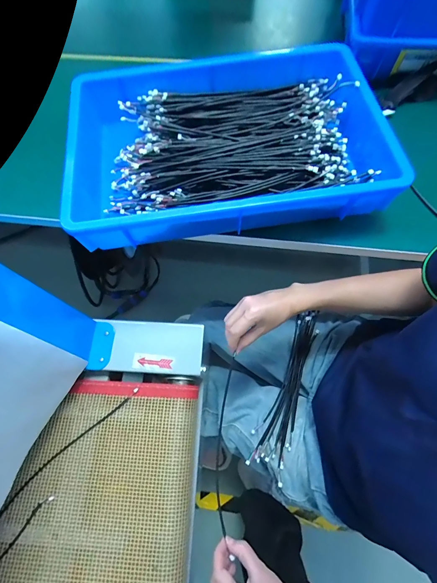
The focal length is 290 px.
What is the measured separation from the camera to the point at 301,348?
0.560 m

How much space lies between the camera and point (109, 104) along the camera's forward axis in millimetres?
478

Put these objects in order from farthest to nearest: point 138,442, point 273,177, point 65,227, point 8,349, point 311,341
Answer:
point 311,341, point 138,442, point 273,177, point 65,227, point 8,349

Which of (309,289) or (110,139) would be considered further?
(110,139)

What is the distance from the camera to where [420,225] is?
41.3cm

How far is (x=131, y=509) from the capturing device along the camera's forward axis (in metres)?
0.429

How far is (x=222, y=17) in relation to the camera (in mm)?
753

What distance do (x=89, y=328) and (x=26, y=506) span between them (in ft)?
0.873

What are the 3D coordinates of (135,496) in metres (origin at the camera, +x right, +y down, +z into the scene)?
(-0.126, 0.312, 0.436)

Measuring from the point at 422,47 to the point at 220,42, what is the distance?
1.760 ft

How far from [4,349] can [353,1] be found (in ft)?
2.769

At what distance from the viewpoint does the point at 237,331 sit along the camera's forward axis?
0.395 meters

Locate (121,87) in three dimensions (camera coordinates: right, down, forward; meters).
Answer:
(-0.159, -0.335, 0.470)

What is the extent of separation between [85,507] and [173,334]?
277 mm

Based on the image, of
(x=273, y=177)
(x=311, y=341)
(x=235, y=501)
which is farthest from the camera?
(x=235, y=501)

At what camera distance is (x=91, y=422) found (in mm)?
455

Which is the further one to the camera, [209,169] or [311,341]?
[311,341]

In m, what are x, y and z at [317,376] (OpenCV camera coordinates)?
(0.184, 0.158, 0.534)

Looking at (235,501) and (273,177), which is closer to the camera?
(273,177)

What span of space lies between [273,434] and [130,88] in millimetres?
643

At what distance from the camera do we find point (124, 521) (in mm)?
422

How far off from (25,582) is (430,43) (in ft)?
3.251

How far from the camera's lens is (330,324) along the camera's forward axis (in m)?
0.564
